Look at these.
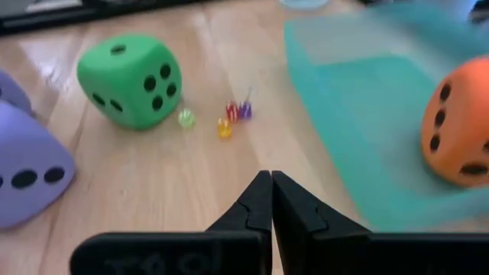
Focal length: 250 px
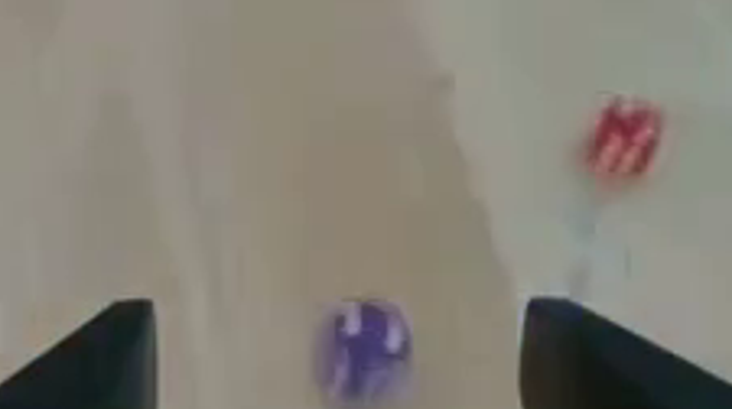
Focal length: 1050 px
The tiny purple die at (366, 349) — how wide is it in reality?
0.019 m.

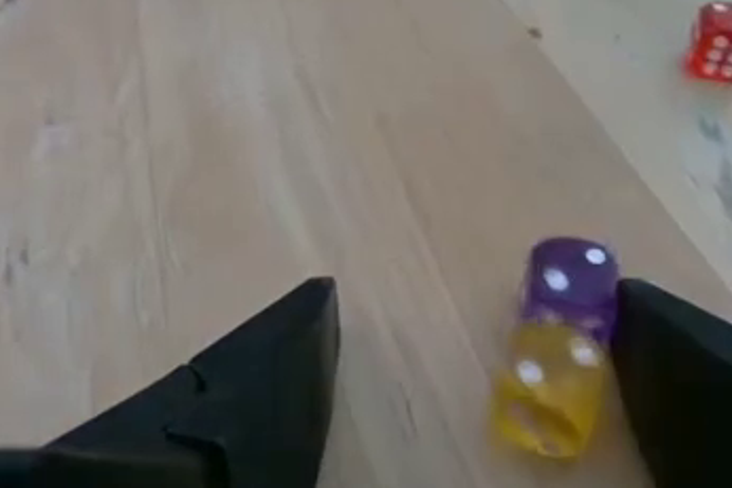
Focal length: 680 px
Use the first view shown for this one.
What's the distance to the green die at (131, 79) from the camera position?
0.243 m.

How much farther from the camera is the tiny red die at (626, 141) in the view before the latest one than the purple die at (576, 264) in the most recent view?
0.151 m.

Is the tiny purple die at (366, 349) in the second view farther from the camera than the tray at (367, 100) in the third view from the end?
No.

